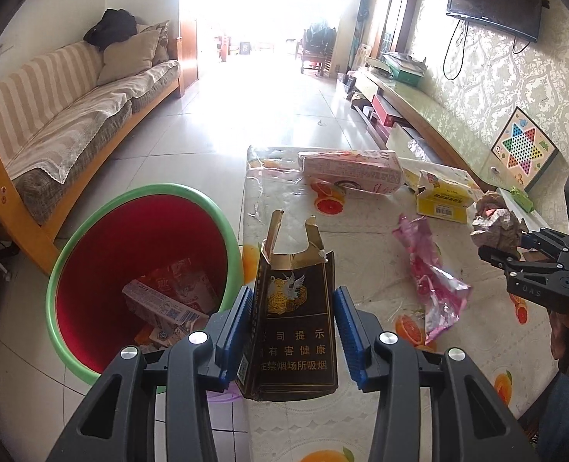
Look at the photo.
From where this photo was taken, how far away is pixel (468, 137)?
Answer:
About 81.3 centimeters from the camera.
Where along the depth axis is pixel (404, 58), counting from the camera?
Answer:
It's roughly 124.7 centimeters from the lens.
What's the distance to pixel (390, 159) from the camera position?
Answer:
It's about 32.1 centimeters away.
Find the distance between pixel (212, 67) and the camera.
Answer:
263.3 centimeters or so.
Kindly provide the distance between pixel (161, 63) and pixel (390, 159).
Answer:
Estimated: 192.1 centimeters.
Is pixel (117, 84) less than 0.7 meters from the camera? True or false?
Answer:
False.
